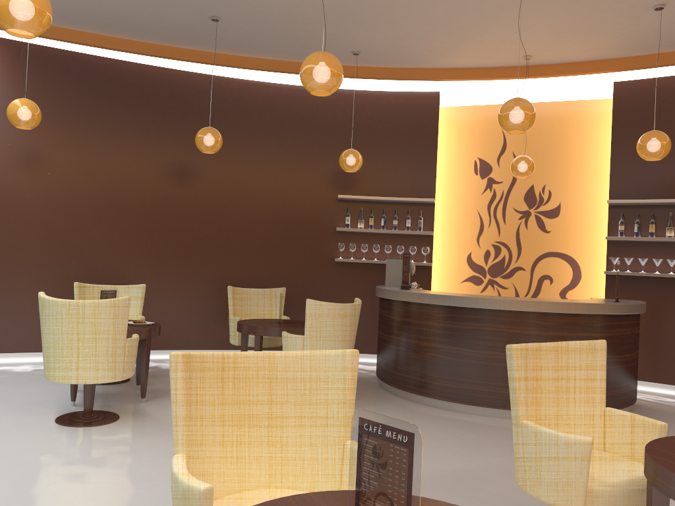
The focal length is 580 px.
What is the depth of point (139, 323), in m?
5.555
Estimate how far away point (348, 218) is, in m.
8.034
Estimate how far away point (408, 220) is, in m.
7.992
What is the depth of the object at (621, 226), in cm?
713.5
